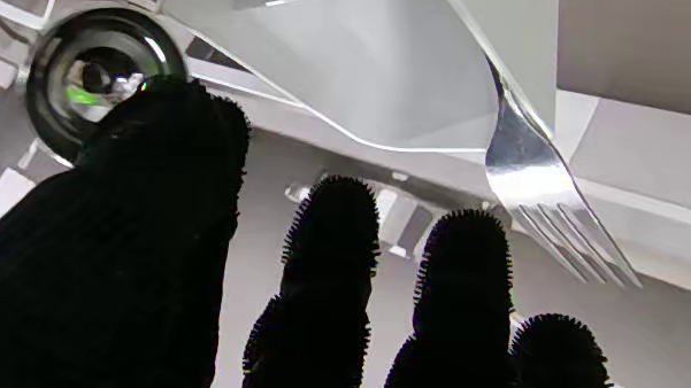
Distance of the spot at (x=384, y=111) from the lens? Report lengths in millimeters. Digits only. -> 186
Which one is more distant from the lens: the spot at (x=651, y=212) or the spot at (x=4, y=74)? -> spot at (x=4, y=74)
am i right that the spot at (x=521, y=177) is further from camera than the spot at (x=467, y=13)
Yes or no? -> Yes
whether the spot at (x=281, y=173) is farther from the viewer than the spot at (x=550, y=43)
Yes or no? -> Yes
